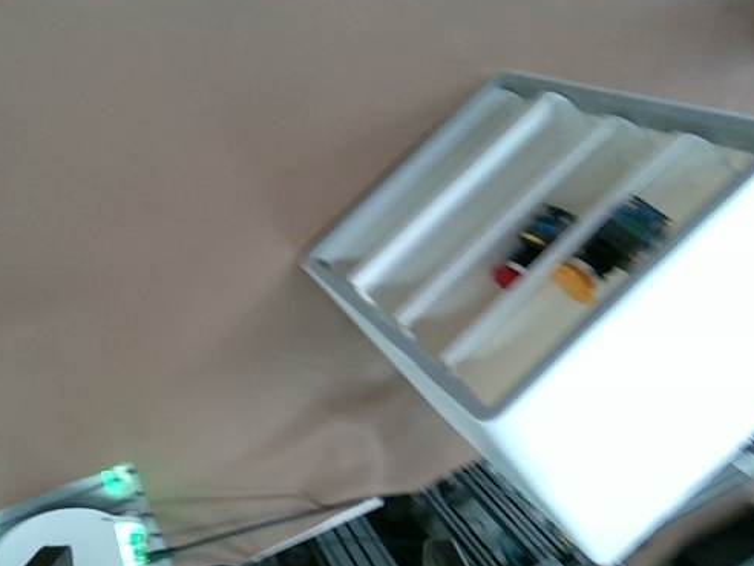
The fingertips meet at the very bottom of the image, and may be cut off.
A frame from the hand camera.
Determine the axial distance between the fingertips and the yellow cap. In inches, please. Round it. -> ~11 in.
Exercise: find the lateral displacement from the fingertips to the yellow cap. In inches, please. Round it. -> 8 in right.
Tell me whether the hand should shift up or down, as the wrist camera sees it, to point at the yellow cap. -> Up.
